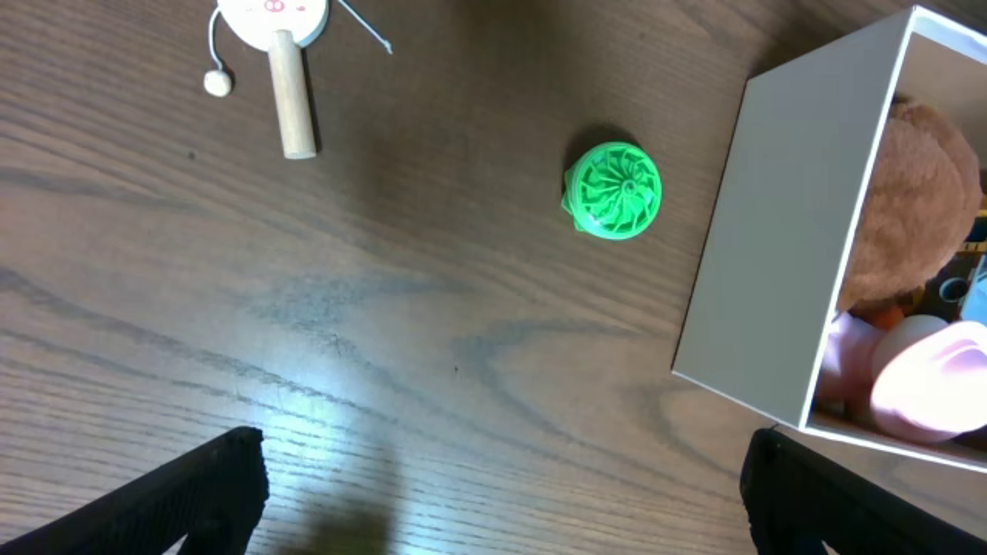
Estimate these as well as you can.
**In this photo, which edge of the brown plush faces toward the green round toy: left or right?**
Left.

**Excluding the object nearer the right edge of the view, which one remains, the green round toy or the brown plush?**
The green round toy.

